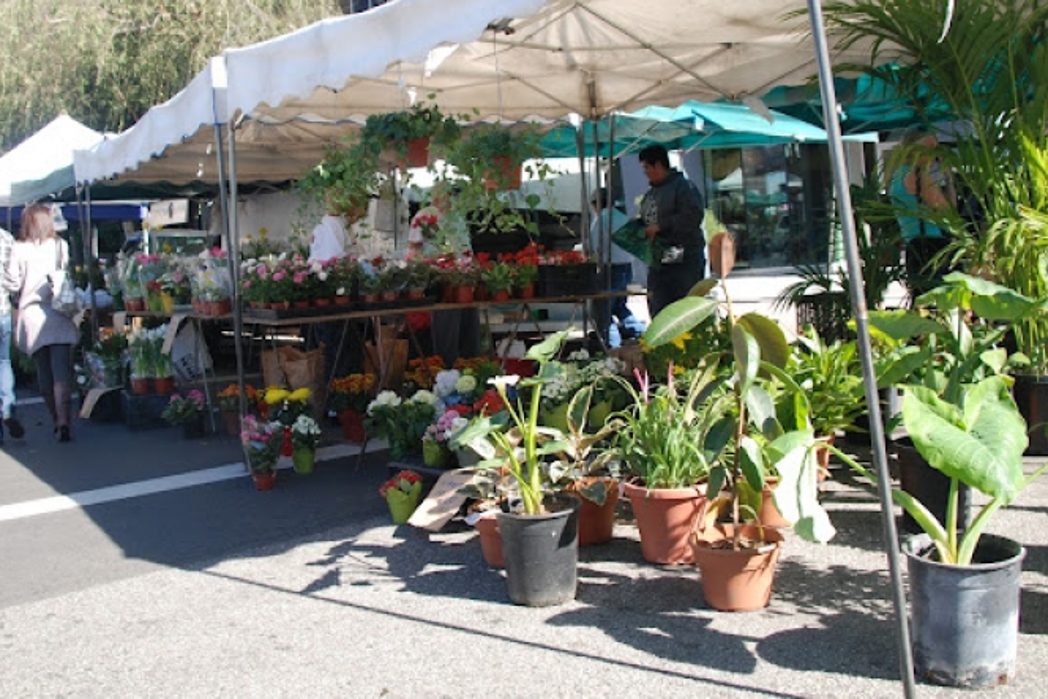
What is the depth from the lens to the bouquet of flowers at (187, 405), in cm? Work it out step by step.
Edge pixels: (164, 408), (205, 408)
Physical span parallel to the image plane: about 32.3 cm
Span in pixels = 205 - 164 = 41 px
Focal length: about 1020 px
Distance from the camera = focal length * physical span / span in pixels = 1020 * 32.3 / 41 = 803.6 cm
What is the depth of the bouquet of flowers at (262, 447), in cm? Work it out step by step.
Edge pixels: (251, 414), (251, 473)
Physical span parallel to the image plane: about 35.9 cm
Span in pixels = 473 - 414 = 59 px
Distance from the camera = focal length * physical span / span in pixels = 1020 * 35.9 / 59 = 620.6 cm
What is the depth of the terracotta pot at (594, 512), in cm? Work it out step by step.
Edge pixels: (603, 479), (592, 546)
Physical span parallel to the image plane: about 31.0 cm
Span in pixels = sqrt((603 - 592)^2 + (546 - 479)^2) = 68 px
Distance from the camera = focal length * physical span / span in pixels = 1020 * 31.0 / 68 = 465.0 cm
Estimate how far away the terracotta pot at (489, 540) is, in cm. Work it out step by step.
Edge pixels: (486, 512), (496, 569)
Physical span parallel to the image plane: about 25.0 cm
Span in pixels = sqrt((496 - 486)^2 + (569 - 512)^2) = 58 px
Distance from the camera = focal length * physical span / span in pixels = 1020 * 25.0 / 58 = 439.7 cm
